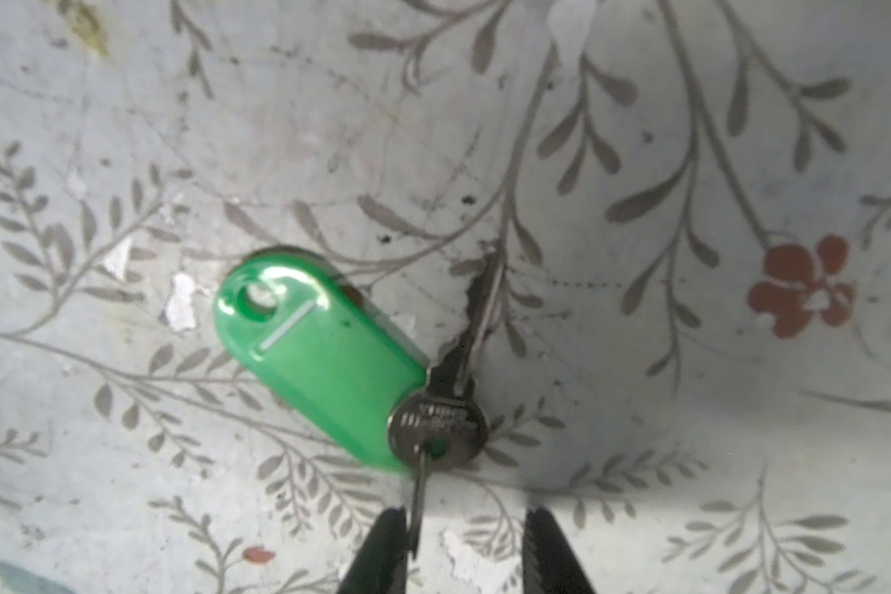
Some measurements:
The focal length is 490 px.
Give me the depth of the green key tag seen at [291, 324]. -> 8 cm from the camera.
